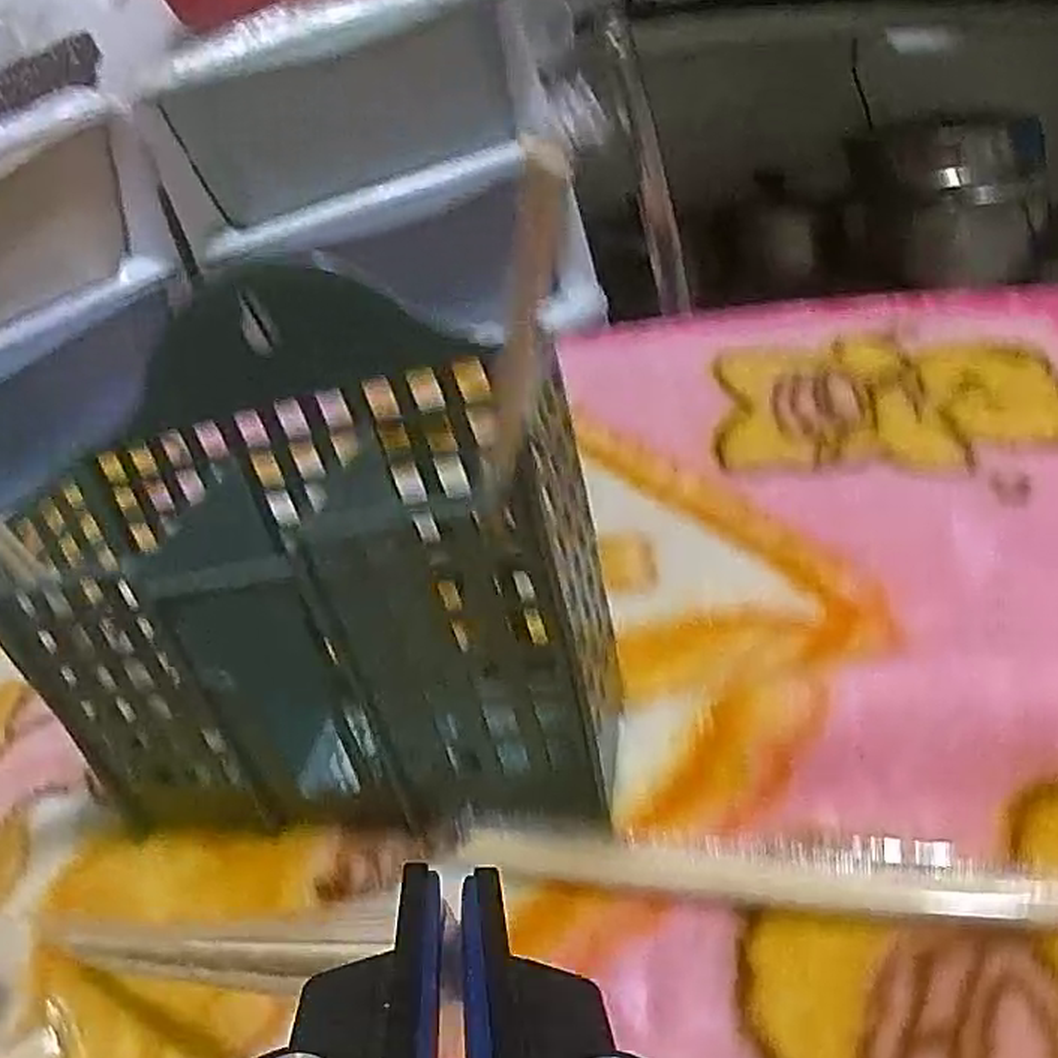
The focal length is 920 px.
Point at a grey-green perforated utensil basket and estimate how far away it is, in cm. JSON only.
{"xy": [292, 607], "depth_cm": 23.5}
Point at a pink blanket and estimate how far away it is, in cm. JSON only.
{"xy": [976, 573], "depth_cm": 29.3}
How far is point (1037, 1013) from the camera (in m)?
0.168
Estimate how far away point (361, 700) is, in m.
0.250
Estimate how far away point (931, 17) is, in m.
0.644
